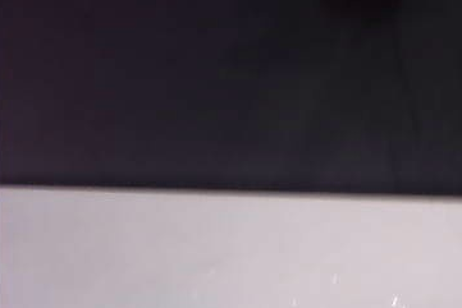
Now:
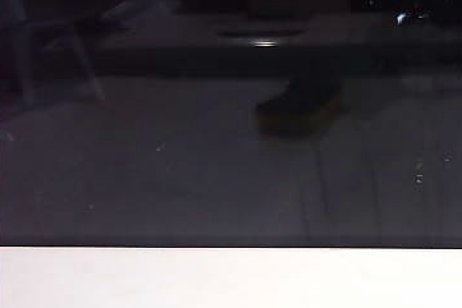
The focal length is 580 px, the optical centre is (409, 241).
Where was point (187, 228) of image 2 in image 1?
[265, 178]
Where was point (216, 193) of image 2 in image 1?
[297, 147]
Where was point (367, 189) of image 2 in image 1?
out of view
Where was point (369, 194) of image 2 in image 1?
out of view
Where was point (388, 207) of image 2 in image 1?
out of view
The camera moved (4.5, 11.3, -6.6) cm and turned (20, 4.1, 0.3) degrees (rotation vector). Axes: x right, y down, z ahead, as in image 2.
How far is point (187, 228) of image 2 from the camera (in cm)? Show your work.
Same point in image 1: (265, 178)
Lens distortion: small
Without the rotation = (265, 178) rotated by (-20, -4.1, -0.3) degrees = (216, 385)
Parallax in y = 385 - 228 = 157 px
Pixels from centre = 385 - 241 = 144 px
Depth = (focal length * move down - pixels from centre * move ahead) / parallax = (580 * 11.3 - 144 * (-6.6)) / 157 = (6554 - (-950.4)) / 157 = 7504.4 / 157 = 47.8 cm
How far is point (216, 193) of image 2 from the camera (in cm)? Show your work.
Same point in image 1: (297, 147)
Lens distortion: small
Without the rotation = (297, 147) rotated by (-20, -4.1, -0.3) degrees = (252, 353)
Parallax in y = 353 - 193 = 160 px
Pixels from centre = 353 - 241 = 112 px
Depth = (focal length * move down - pixels from centre * move ahead) / parallax = (580 * 11.3 - 112 * (-6.6)) / 160 = (6554 - (-739.2)) / 160 = 7293.2 / 160 = 45.6 cm
